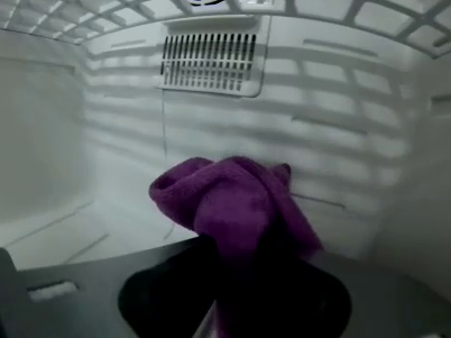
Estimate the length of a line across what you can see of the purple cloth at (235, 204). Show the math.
True size ~ 5.9 cm
Endpoints: (235, 157), (235, 262)
Size in the image = 262 - 157 = 105 px
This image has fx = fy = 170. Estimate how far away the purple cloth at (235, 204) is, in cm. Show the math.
Distance from the camera = focal length * true size / size in the image = 170 * 5.9 / 105 = 9.6 cm
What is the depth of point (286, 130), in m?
0.12
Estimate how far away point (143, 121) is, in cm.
15.8
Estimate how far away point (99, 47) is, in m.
0.16
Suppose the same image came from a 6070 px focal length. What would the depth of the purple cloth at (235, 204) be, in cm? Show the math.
Distance from the camera = focal length * true size / size in the image = 6070 * 5.9 / 105 = 341.1 cm
